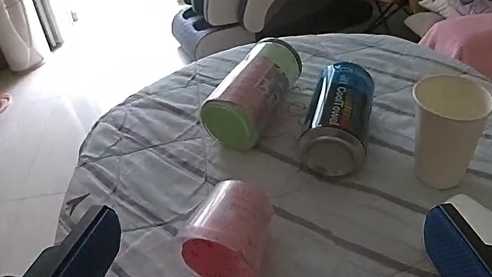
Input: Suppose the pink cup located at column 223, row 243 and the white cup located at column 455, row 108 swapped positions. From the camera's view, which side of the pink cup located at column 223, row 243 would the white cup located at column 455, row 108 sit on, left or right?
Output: Left
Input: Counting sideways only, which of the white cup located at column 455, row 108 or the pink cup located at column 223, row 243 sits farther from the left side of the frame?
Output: The white cup
